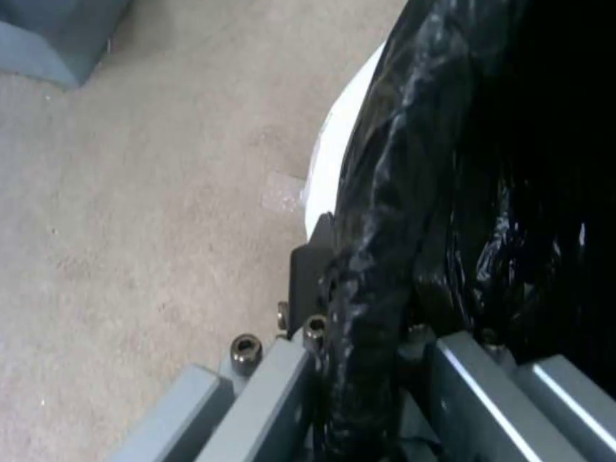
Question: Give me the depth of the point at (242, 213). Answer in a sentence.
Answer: The point at (242, 213) lies at roughly 19.3 inches from the camera.

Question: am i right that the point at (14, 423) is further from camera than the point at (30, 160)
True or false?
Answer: false

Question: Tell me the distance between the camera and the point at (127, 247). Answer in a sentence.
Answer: From where the picture was taken, the point at (127, 247) is about 19.4 inches away.

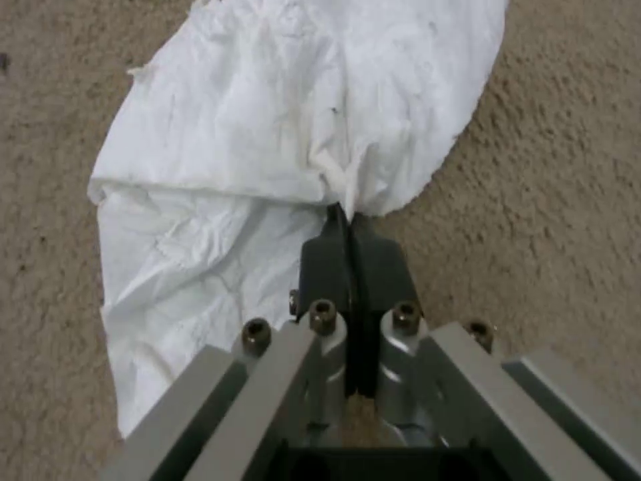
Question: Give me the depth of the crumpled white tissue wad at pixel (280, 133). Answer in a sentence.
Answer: The crumpled white tissue wad at pixel (280, 133) lies at roughly 4.9 inches from the camera.

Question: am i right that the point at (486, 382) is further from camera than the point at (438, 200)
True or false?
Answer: false

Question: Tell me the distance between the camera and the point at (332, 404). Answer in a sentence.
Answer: From where the picture was taken, the point at (332, 404) is about 3.8 inches away.

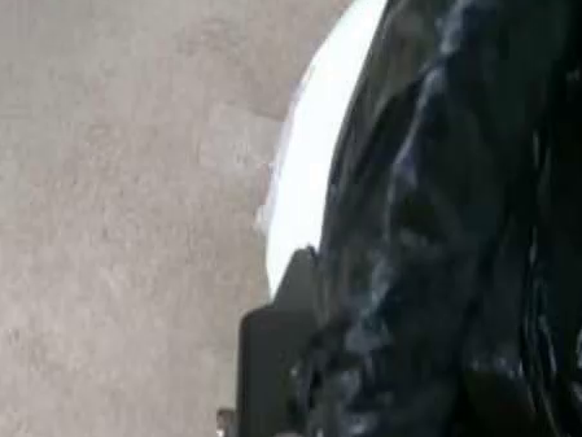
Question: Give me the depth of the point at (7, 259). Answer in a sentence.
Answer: The point at (7, 259) lies at roughly 18.6 inches from the camera.

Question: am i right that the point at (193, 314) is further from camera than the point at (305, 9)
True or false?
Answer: false

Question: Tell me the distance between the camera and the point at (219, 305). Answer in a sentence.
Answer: From where the picture was taken, the point at (219, 305) is about 17.8 inches away.

